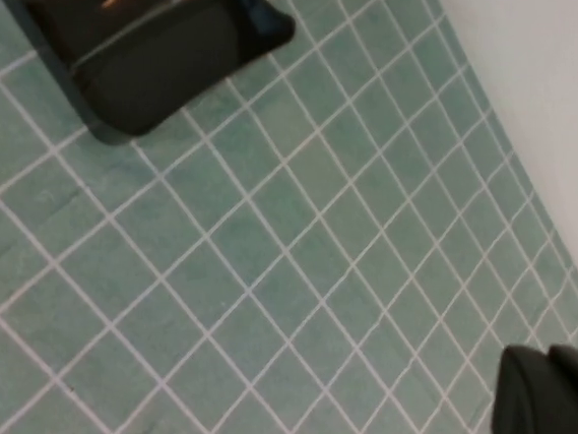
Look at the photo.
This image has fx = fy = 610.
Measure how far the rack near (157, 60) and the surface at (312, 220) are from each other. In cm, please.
The distance is about 15.6 cm.
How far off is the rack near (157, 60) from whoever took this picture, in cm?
39.5 cm, roughly.
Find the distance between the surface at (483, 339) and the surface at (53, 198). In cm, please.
39.6 cm
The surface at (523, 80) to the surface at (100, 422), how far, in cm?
Roughly 45.6 cm in a straight line.
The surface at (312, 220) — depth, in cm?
Roughly 45.8 cm.
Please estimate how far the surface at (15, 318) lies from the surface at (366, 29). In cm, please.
Estimated: 33.8 cm.
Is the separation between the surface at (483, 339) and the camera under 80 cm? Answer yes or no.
Yes.
